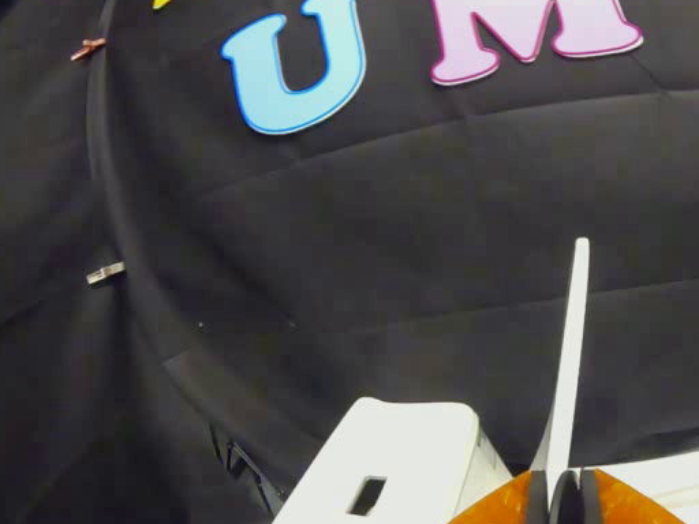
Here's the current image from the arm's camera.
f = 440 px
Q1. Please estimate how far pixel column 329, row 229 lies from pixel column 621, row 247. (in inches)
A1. Approx. 23.4 in.

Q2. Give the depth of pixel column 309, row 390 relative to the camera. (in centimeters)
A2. Approx. 119.4 cm.

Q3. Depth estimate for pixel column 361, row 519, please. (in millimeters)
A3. Approx. 416 mm.

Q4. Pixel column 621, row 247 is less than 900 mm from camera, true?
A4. Yes.

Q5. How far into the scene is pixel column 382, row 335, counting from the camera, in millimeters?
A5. Approx. 1008 mm.

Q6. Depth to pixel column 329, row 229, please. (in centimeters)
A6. Approx. 93.7 cm.

